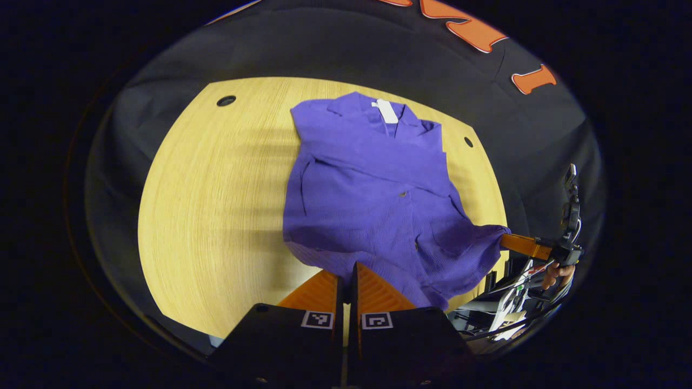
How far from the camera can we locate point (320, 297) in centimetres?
8.8

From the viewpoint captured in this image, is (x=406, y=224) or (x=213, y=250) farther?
(x=406, y=224)

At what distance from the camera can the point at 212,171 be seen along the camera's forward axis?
259mm

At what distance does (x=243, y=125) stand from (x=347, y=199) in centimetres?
31.0

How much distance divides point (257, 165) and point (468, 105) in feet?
2.342

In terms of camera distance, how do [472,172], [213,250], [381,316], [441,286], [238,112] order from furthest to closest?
[472,172] > [238,112] > [441,286] > [213,250] > [381,316]

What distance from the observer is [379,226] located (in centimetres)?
30.6

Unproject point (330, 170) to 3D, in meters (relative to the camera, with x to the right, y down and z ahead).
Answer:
(-0.028, -0.061, 0.310)

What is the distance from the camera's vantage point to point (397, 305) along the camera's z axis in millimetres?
79

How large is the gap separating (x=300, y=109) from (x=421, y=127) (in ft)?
1.167

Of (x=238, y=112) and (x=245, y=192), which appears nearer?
(x=245, y=192)

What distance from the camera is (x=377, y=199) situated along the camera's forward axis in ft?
1.053

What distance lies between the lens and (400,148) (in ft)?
1.272

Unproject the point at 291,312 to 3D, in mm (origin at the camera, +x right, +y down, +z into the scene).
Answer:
(-27, 63, 65)

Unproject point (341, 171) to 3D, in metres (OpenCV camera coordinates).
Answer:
(-0.008, -0.059, 0.314)

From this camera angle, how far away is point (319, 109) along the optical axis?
1.216 ft

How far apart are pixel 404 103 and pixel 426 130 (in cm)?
14.4

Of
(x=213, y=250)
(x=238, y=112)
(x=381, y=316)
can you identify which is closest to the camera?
(x=381, y=316)

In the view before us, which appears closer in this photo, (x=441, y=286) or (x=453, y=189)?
(x=441, y=286)

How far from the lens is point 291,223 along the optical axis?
27.2 cm

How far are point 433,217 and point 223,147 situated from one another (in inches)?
19.21

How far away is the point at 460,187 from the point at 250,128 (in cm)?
58.8

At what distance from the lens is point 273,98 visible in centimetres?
36.2
